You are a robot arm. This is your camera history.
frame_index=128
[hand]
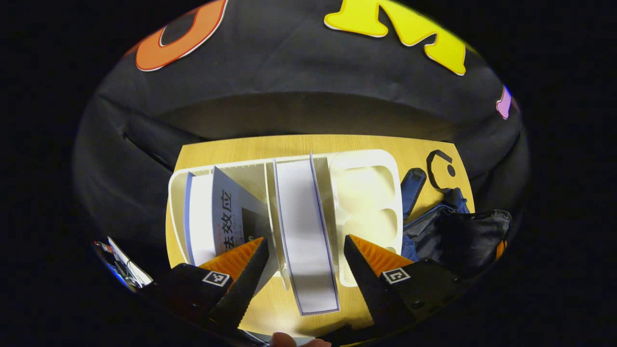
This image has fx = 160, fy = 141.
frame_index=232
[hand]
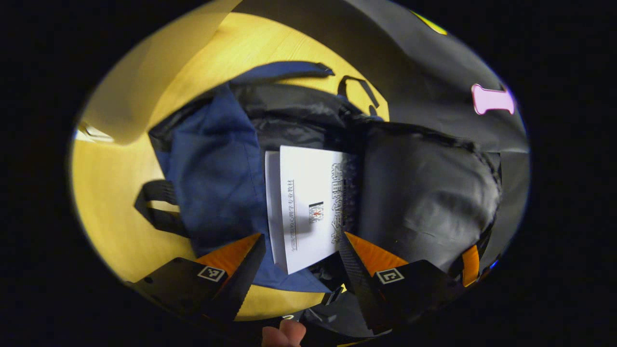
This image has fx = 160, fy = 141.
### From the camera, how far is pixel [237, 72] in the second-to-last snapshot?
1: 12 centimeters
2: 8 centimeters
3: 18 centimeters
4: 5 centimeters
3: 18 centimeters

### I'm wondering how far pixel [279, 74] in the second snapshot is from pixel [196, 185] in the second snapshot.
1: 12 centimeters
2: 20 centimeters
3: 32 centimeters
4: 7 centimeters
2: 20 centimeters

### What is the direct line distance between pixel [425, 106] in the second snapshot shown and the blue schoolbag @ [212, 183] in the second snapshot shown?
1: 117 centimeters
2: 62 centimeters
2: 62 centimeters

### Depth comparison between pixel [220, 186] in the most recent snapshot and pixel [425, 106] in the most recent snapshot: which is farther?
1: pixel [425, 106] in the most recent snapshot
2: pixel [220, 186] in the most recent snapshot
1: pixel [425, 106] in the most recent snapshot

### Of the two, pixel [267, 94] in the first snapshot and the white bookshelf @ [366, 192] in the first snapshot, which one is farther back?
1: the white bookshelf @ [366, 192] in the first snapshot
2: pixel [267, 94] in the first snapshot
2: pixel [267, 94] in the first snapshot

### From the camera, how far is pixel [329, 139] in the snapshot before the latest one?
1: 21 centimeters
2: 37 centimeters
2: 37 centimeters

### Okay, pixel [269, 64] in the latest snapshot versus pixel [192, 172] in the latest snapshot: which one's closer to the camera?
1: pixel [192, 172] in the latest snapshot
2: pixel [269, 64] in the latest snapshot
1: pixel [192, 172] in the latest snapshot

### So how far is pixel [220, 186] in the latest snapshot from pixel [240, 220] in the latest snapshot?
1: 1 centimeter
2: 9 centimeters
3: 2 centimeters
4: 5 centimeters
4: 5 centimeters

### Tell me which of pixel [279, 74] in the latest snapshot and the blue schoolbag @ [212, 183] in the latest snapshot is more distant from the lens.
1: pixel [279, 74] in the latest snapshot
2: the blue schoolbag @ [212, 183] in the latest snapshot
1: pixel [279, 74] in the latest snapshot

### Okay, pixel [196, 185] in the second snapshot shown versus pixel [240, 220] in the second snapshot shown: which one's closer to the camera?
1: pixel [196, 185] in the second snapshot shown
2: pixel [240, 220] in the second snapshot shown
1: pixel [196, 185] in the second snapshot shown

